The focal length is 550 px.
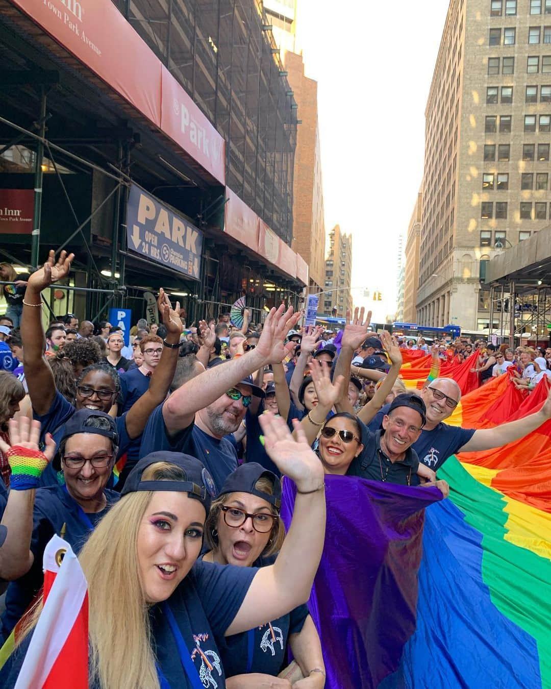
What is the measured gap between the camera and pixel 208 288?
2302 cm

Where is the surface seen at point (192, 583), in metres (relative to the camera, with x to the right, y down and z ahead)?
(-0.28, 0.81, 1.87)

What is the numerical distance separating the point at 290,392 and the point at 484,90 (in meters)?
66.6

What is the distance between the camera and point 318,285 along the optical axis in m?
76.5

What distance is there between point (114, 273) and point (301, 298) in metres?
37.8

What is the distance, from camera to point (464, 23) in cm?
6178

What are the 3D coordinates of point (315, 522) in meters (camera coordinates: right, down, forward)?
(0.14, 0.62, 1.90)

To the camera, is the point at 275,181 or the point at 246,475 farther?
the point at 275,181

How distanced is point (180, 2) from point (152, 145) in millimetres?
6786

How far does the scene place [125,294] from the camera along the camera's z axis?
62.9ft

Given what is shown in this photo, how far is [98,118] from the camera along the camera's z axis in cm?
1139

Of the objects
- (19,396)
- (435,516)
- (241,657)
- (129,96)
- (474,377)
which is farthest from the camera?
(474,377)

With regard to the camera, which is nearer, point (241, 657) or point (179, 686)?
point (179, 686)

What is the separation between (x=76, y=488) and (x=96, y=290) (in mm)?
8768

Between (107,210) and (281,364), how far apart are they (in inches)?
369

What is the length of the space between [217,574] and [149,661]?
41 centimetres

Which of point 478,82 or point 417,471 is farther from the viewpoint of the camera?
point 478,82

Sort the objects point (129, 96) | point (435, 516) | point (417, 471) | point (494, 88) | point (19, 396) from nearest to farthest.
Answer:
point (19, 396) < point (417, 471) < point (435, 516) < point (129, 96) < point (494, 88)

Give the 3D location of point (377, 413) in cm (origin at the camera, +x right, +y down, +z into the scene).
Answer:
(92, 62, 491)

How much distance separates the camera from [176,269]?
15445mm

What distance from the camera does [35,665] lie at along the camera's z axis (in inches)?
51.4

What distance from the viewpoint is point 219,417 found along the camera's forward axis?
3.33m

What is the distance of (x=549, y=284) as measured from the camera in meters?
26.8
